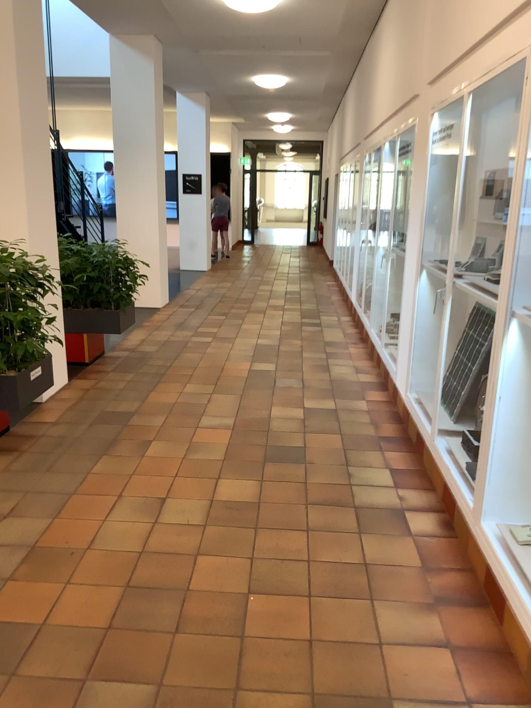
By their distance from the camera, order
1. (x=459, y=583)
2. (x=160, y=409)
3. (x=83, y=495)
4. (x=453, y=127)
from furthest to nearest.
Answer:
(x=160, y=409), (x=453, y=127), (x=83, y=495), (x=459, y=583)

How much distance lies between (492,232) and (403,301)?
112 cm

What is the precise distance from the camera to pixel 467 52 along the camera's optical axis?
2973 millimetres

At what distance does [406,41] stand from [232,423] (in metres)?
3.09

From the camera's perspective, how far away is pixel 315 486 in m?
3.32

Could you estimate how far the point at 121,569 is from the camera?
2.54 m

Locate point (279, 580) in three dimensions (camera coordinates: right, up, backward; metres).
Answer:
(0.06, -0.99, -2.50)

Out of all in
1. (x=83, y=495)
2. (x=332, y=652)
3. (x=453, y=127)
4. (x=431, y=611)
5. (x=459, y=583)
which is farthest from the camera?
(x=453, y=127)

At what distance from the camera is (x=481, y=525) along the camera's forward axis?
263 cm

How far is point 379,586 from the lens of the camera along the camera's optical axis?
2.48m

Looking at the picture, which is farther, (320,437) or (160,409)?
(160,409)

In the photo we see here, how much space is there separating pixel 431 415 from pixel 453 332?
0.61 m

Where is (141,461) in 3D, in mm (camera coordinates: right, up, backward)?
(-744, -697, -3572)

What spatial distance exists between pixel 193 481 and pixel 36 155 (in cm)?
269

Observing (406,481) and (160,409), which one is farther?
(160,409)

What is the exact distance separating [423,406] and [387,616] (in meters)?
1.77

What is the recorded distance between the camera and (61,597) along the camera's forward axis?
2357 mm

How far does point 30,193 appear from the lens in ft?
14.2

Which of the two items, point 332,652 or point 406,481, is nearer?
point 332,652

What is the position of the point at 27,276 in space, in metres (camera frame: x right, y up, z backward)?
(-1.38, 0.41, -3.45)

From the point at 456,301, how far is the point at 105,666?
2.46m

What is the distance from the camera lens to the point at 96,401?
177 inches

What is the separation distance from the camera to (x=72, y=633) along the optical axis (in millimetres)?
2172
